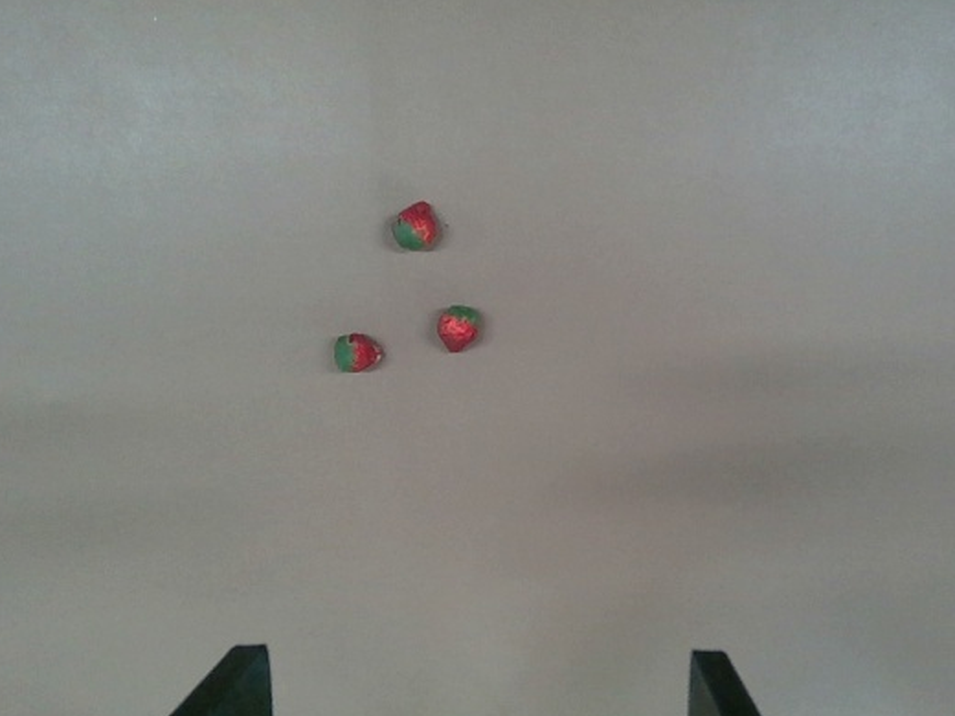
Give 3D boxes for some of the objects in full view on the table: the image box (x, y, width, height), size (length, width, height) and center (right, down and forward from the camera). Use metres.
1. red strawberry: [393, 202, 48, 50], [0.034, 0.034, 0.028], [-0.046, -0.099, 0.559] m
2. red strawberry: [437, 305, 44, 47], [0.033, 0.032, 0.027], [-0.013, -0.024, 0.575] m
3. red strawberry: [334, 332, 50, 41], [0.033, 0.029, 0.022], [-0.094, -0.004, 0.582] m

